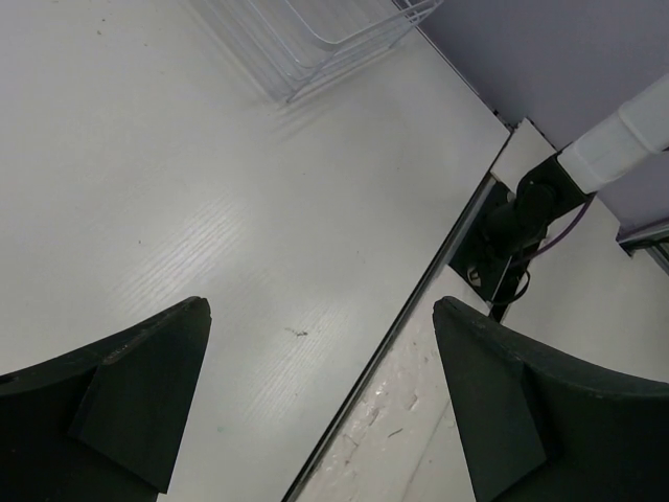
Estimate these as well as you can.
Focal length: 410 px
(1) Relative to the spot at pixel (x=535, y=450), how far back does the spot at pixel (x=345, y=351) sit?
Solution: 319 mm
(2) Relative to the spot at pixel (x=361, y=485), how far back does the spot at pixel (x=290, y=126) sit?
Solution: 106 mm
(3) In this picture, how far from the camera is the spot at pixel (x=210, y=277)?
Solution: 355 mm
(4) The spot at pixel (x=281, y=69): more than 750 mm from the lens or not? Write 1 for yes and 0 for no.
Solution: 0
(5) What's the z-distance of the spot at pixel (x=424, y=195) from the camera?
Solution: 528 mm
